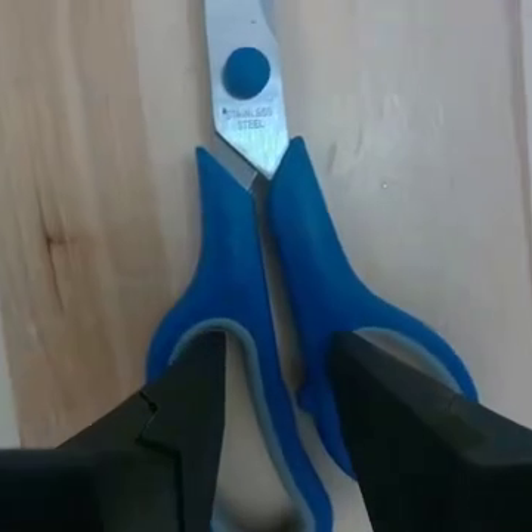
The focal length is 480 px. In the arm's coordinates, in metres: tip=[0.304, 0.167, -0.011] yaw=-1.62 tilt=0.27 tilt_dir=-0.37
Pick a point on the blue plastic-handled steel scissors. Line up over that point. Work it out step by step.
Blue plastic-handled steel scissors: at (306, 254)
Spot straight below the gripper: (281, 350)
Offset right in the picture ≈ 0.004 m
Offset up in the picture ≈ 0.022 m
Picture right, in the arm's axes = (cos(yaw), sin(yaw)) = (cos(-1.62), sin(-1.62)) = (-0.049, -0.999)
Picture up, in the arm's axes = (-sin(yaw), cos(yaw)) = (0.999, -0.049)
Move = offset right * picture right + offset up * picture up = 0.004 * (-0.049, -0.999) + 0.022 * (0.999, -0.049) = (0.022, -0.005) m
Target = tip + move = (0.304, 0.167) + (0.022, -0.005) = (0.326, 0.162) m
Length of the move = sqrt(0.022^2 + (-0.005)^2) = 0.023 m
Lined up to begin with (within 0.02 m)? 0.023 >= 0.02, so no
